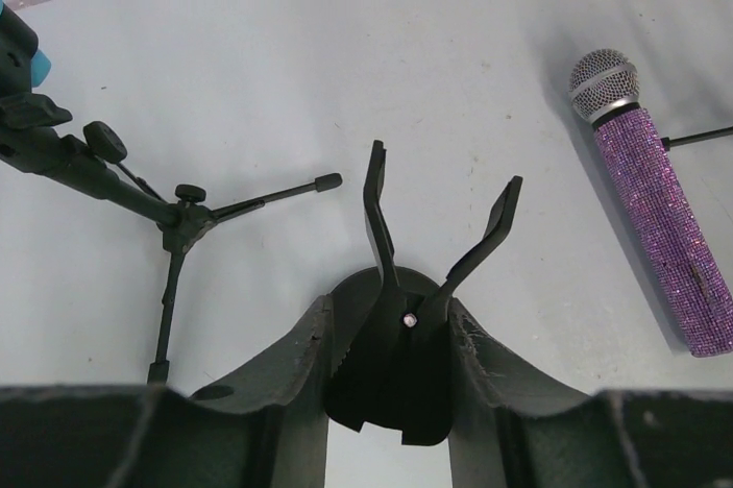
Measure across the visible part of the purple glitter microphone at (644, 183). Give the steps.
Real span ≈ 23.6 cm
Opposite edges: (589, 53), (718, 354)
Span in the image = sqrt((718 - 589)^2 + (354 - 53)^2) = 327 px
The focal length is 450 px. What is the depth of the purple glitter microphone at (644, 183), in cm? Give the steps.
Distance = focal length * real span / span in the image = 450 * 23.6 / 327 = 32.5 cm
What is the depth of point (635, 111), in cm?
33.0
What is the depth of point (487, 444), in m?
0.071
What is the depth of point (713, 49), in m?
0.382
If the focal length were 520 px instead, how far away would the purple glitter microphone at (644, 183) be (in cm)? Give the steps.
Distance = focal length * real span / span in the image = 520 * 23.6 / 327 = 37.5 cm
